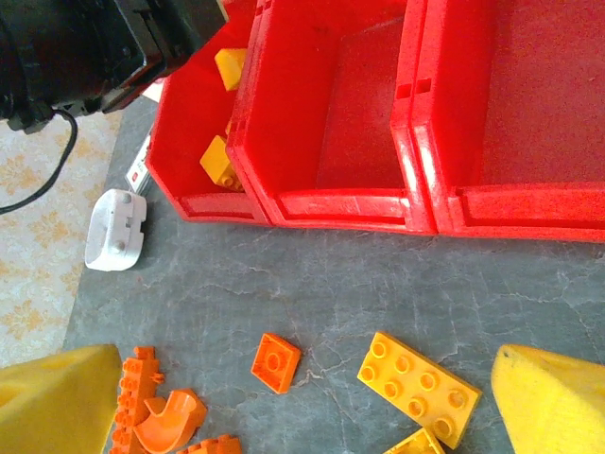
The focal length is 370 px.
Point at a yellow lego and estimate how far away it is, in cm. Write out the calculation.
Location: (440, 401)
Opposite edges: (365, 358), (468, 420)
Apparent size = sqrt((468 - 365)**2 + (420 - 358)**2) = 120 px
True size ~ 6.3 cm
Depth = focal length * true size / apparent size = 370 * 6.3 / 120 = 19.4 cm
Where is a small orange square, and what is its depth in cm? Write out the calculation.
Location: (276, 361)
Opposite edges: (267, 385), (283, 340)
Apparent size = sqrt((283 - 267)**2 + (385 - 340)**2) = 48 px
True size ~ 3.4 cm
Depth = focal length * true size / apparent size = 370 * 3.4 / 48 = 26.2 cm
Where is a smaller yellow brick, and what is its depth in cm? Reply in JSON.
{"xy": [230, 61], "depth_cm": 32.6}
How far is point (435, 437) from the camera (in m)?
0.18
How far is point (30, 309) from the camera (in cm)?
54.7
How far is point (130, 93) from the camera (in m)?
0.20
